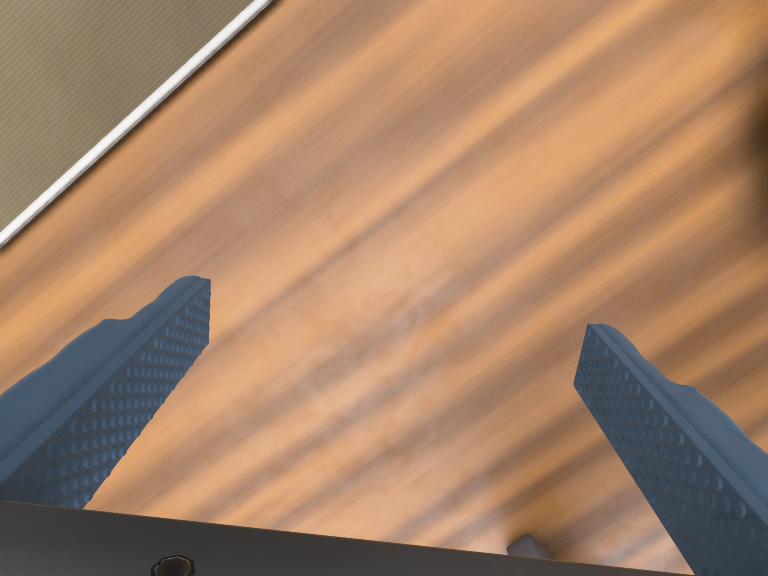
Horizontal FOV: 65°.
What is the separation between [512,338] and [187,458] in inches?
9.51

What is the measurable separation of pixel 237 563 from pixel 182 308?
0.12 m

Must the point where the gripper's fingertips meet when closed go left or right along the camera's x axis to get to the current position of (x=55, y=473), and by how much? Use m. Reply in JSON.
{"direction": "left", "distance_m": 0.064}

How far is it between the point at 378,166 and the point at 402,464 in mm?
218

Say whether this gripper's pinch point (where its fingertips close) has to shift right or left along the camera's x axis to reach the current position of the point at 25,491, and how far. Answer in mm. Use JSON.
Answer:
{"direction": "left", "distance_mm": 64}

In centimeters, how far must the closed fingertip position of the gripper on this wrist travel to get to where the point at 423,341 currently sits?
19.9

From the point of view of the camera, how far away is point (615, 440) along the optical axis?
0.562 feet

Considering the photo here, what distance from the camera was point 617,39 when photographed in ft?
1.13

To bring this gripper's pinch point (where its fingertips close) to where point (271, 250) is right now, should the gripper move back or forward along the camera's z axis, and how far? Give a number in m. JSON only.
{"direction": "forward", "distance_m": 0.164}

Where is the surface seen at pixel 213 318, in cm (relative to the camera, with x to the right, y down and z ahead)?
(-10.9, 2.0, 38.4)

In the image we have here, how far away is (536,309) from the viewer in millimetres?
404

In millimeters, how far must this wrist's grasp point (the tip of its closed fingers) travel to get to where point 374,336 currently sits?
193

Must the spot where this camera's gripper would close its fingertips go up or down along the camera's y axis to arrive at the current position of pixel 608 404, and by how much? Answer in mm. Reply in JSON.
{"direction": "down", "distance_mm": 20}

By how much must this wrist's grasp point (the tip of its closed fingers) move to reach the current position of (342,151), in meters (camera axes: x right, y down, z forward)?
(-0.029, -0.096, 0.146)

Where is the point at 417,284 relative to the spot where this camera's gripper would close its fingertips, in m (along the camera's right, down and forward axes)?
(0.017, -0.018, 0.181)

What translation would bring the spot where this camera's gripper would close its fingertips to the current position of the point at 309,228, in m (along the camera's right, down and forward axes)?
(-0.050, -0.052, 0.161)

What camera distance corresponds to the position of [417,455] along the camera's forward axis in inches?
17.22

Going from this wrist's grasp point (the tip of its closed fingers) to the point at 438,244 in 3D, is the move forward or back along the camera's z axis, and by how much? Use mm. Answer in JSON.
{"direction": "forward", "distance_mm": 173}

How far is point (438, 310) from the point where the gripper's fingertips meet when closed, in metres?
0.19

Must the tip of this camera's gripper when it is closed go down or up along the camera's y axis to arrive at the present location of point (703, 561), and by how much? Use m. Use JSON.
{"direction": "down", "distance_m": 0.041}
